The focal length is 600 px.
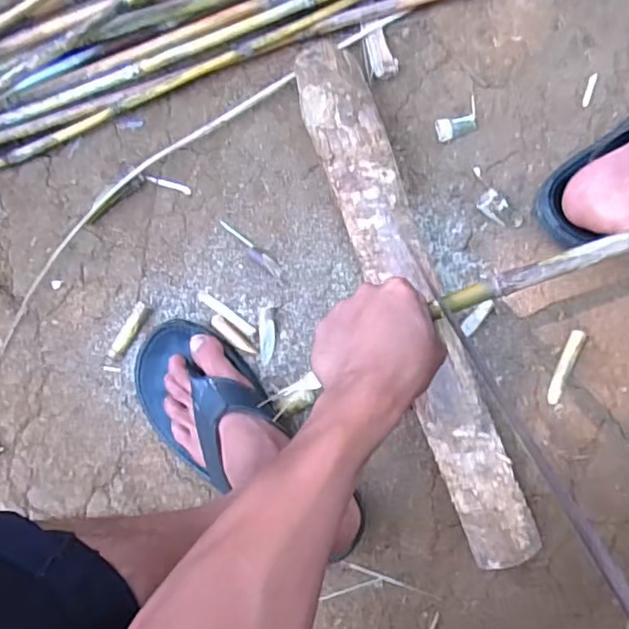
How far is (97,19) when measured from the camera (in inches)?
22.84

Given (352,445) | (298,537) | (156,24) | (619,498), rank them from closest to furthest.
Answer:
(298,537), (352,445), (619,498), (156,24)

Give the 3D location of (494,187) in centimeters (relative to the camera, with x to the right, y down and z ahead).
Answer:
(17.6, -12.4, 58.5)

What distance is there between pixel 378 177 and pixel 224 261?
183 millimetres

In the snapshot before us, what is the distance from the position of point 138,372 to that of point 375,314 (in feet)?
0.994

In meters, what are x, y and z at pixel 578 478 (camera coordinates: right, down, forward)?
(0.247, 0.153, 0.560)

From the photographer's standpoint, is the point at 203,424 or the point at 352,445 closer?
the point at 352,445

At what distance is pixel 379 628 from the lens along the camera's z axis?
0.580m

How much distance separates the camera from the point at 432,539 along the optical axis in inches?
22.70

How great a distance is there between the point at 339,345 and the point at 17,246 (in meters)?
0.431

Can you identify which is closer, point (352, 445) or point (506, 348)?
point (352, 445)

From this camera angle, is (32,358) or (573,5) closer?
(573,5)

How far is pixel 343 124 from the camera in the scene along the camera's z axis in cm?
55.4

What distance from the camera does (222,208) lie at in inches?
24.72

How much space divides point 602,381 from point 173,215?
1.501ft

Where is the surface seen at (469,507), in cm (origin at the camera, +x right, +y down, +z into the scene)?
(13.5, 16.8, 52.0)

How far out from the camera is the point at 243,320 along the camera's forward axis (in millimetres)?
608

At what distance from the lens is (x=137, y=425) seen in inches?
24.52

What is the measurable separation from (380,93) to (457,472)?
38.0 centimetres

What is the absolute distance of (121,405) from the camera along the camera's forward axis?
0.623 metres

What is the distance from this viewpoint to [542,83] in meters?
0.589

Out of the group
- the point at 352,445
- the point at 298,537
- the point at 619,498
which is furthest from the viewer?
the point at 619,498

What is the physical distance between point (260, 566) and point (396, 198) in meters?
0.362
